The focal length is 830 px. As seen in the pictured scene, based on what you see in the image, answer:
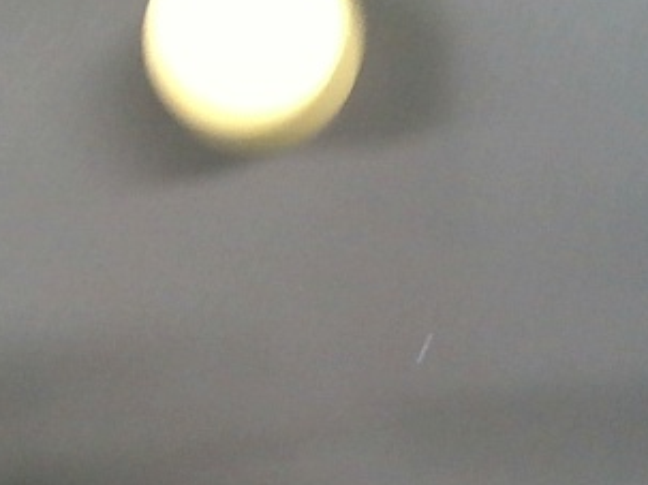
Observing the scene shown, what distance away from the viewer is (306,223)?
330 millimetres

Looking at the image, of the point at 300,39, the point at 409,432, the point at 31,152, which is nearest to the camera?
the point at 300,39

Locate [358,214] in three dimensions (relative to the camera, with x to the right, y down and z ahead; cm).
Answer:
(1.3, -1.1, 33.1)

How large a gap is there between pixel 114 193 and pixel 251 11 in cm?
12.0

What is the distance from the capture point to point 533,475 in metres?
0.353

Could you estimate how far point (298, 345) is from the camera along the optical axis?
33.7 cm

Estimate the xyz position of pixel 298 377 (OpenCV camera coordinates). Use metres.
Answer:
(-0.011, 0.056, 0.339)

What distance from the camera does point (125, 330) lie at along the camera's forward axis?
0.331m

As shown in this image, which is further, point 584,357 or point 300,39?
point 584,357

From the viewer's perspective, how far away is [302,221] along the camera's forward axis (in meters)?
0.330

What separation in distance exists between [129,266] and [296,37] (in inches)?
5.27

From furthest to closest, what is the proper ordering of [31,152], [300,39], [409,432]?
[409,432] → [31,152] → [300,39]

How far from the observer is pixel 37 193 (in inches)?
12.59

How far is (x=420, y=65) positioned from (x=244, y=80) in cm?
10.9

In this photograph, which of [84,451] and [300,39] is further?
[84,451]

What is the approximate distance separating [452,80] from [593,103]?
55mm

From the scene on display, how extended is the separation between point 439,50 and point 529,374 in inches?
5.33

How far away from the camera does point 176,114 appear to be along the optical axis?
12.61 inches

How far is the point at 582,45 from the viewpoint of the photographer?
12.94 inches

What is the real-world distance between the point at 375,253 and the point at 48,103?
0.141m

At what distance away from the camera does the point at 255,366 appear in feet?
1.105

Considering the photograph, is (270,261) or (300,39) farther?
(270,261)

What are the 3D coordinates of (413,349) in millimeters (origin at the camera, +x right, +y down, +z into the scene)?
(36, 44, 341)
